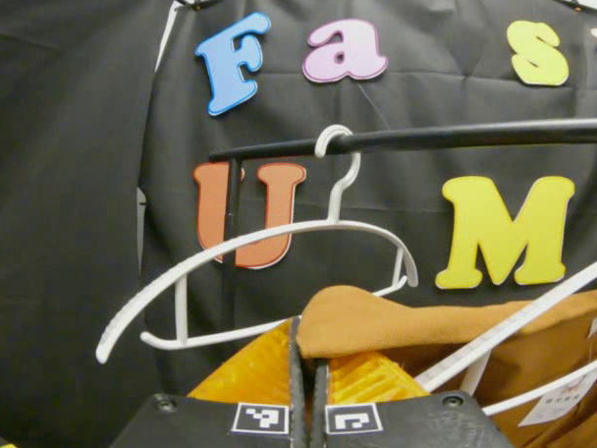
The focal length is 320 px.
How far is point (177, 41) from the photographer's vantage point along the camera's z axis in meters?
0.776

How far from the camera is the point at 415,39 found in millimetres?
607

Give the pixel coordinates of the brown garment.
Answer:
(567, 334)

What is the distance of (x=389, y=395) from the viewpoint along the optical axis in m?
0.083

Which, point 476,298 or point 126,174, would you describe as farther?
point 126,174

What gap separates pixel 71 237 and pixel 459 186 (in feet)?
2.928

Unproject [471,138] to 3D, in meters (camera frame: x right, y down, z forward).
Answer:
(0.106, -0.057, 0.167)

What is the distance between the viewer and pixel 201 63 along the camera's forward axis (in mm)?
772

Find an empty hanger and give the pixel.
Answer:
(255, 238)

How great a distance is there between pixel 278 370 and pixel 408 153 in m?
0.602

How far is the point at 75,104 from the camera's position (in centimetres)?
58.6

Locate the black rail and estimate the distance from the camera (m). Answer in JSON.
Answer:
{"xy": [468, 136], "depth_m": 0.168}

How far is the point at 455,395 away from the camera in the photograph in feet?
0.225

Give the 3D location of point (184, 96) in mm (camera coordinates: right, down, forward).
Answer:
(-324, -386, 774)

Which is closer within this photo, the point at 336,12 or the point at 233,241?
the point at 233,241

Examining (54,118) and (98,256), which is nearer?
(54,118)

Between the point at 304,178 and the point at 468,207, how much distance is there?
1.145 feet

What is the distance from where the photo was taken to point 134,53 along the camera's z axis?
26.90 inches

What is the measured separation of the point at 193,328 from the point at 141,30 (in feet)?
3.203

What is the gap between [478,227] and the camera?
1.899 feet
